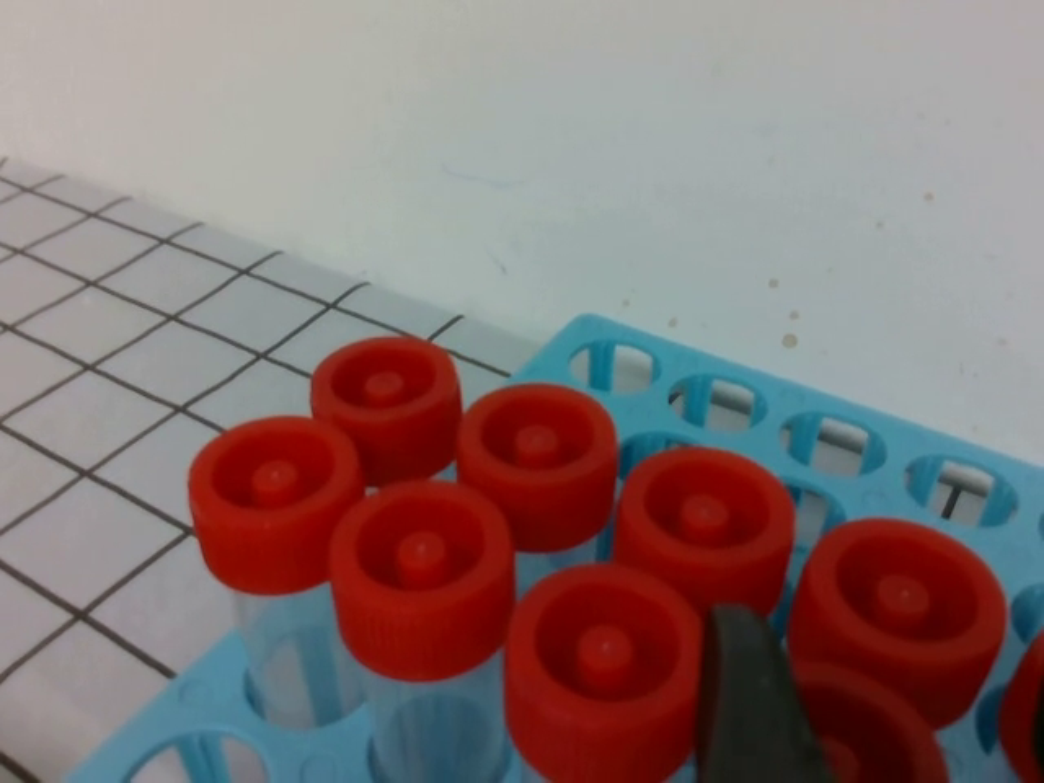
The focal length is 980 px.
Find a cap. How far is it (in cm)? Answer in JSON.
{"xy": [273, 482], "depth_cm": 15.2}
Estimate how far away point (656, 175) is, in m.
0.302
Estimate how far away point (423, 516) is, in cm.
15.0
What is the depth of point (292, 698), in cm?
17.3
